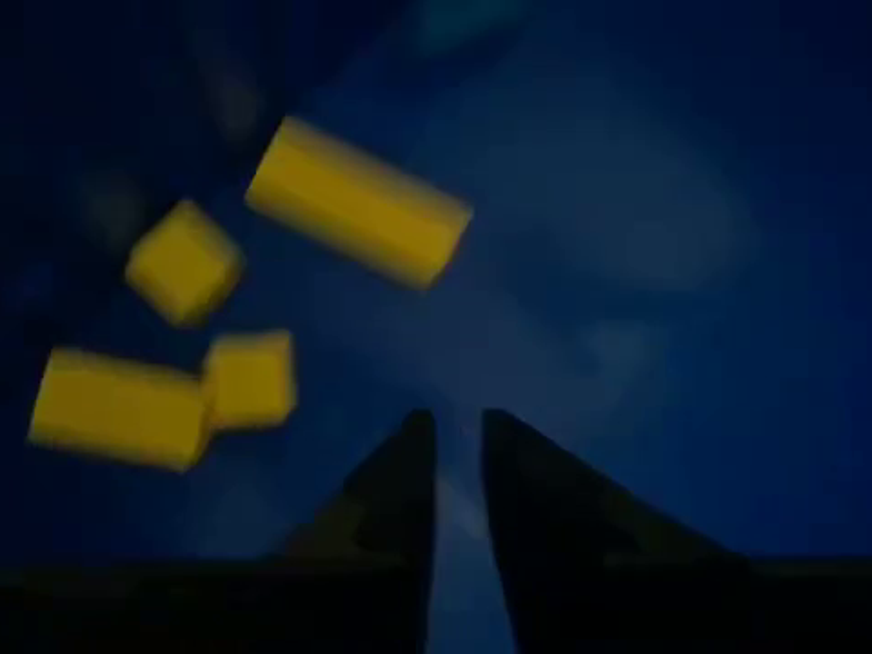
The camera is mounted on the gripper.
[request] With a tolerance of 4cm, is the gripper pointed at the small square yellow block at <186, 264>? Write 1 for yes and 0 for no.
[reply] 0
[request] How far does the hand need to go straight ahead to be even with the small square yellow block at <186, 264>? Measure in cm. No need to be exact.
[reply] About 12cm, forward only.
